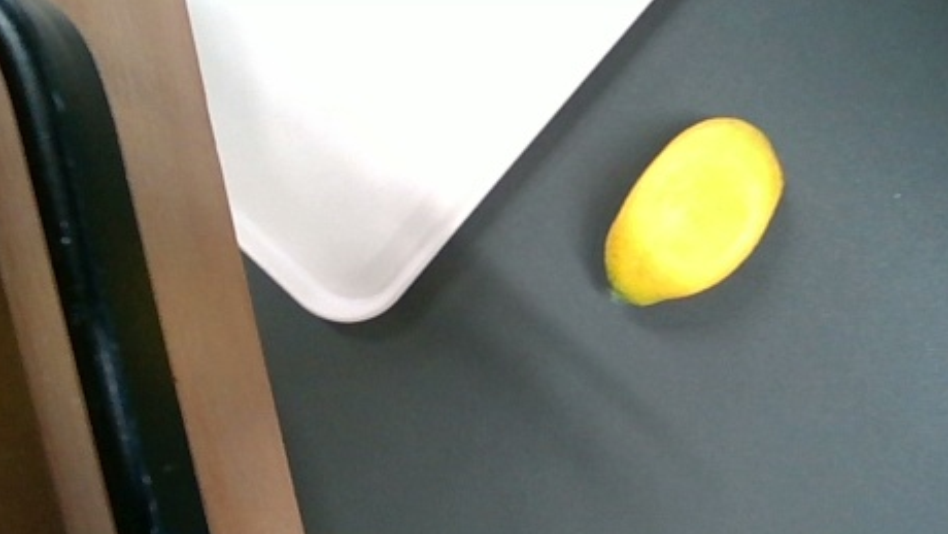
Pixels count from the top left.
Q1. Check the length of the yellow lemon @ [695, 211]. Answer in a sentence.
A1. The estimate for the length of the yellow lemon @ [695, 211] is 8.8 centimetres.

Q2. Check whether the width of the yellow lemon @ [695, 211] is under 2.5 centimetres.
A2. Nope

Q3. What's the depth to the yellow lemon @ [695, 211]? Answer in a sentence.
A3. The yellow lemon @ [695, 211] is at a depth of 31.5 centimetres.

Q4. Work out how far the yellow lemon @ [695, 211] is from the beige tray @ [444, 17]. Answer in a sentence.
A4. The direct distance between the yellow lemon @ [695, 211] and the beige tray @ [444, 17] works out to 14.6 centimetres.

